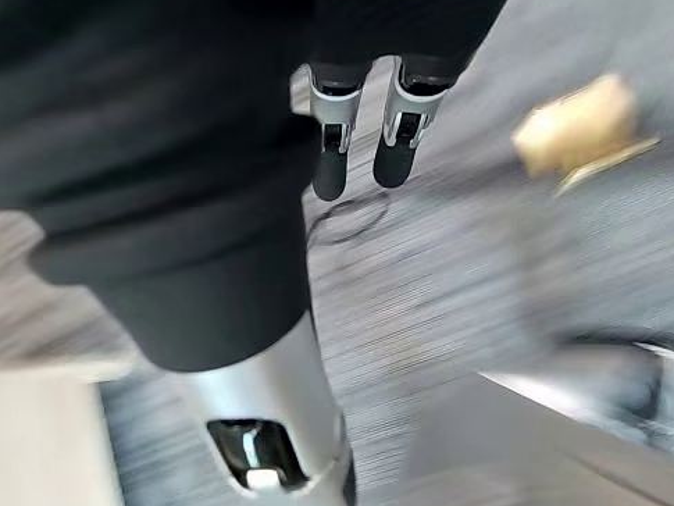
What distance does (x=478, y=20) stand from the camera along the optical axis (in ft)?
0.280

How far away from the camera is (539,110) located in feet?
1.805

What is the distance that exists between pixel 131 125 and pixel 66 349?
2.517ft

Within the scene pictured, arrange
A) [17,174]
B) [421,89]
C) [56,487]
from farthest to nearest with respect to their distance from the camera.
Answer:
1. [56,487]
2. [421,89]
3. [17,174]

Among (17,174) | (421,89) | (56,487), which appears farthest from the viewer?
(56,487)

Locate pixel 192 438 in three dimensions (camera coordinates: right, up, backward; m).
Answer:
(-0.206, -0.265, -0.588)

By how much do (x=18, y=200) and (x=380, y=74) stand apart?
1.993ft

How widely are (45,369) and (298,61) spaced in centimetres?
63.3

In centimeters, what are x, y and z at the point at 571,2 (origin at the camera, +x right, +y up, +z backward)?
(26.5, 28.4, -55.9)

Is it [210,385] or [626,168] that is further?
[626,168]

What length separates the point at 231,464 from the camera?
0.071 metres

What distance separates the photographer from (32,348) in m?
0.685

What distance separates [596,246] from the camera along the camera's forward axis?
0.518 m

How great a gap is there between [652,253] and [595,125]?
152mm

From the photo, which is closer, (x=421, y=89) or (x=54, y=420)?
(x=421, y=89)

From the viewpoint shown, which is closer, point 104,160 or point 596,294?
point 104,160

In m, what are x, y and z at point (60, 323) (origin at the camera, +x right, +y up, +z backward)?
(-0.458, -0.115, -0.677)

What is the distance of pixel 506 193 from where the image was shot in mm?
546

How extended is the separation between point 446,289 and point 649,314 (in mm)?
203

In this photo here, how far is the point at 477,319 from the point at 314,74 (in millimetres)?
437

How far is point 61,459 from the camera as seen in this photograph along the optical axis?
0.519 m

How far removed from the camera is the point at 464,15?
8.3cm

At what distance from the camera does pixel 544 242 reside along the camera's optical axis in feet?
1.732
